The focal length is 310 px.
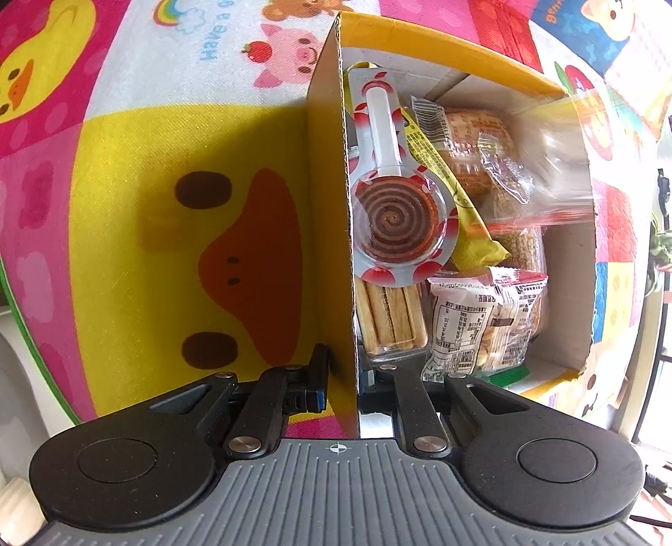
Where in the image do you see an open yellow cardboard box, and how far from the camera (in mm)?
(420, 38), 98 mm

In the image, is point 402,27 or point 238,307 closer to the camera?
point 402,27

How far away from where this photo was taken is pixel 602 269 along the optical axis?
258 millimetres

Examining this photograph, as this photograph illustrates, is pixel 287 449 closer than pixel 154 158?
Yes

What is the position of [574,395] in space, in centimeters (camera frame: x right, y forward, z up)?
(26.2, 25.6, -13.1)

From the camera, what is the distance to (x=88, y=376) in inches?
5.11

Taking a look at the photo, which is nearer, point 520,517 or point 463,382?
point 520,517

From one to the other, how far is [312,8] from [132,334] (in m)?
0.233

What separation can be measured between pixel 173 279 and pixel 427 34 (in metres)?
0.164

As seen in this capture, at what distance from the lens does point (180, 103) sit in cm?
13.9

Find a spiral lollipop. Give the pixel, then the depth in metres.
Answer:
[395,219], 0.125 metres

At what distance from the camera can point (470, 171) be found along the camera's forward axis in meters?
0.146

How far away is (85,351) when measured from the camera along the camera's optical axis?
12.9 cm

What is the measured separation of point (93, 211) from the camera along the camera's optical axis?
12.8cm

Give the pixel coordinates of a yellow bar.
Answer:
(462,209)

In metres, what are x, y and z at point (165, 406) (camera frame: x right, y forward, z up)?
(-0.045, 0.067, -0.033)

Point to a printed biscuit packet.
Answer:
[482, 328]

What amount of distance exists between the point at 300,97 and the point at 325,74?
0.197ft

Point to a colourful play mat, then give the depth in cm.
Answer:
[147, 209], 13.8 cm

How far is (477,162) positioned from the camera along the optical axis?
0.483 feet

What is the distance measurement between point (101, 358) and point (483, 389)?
0.180 m

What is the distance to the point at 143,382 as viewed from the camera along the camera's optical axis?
14.0cm
